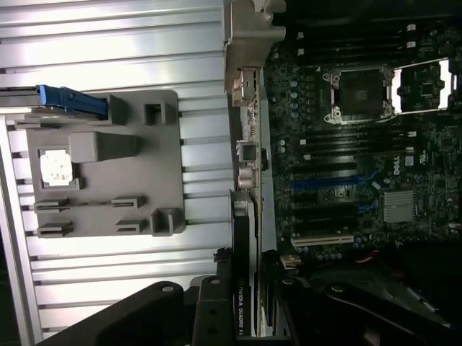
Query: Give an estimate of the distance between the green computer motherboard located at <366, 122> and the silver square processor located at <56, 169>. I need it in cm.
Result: 43.4
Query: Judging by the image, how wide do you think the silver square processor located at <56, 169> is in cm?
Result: 4.5
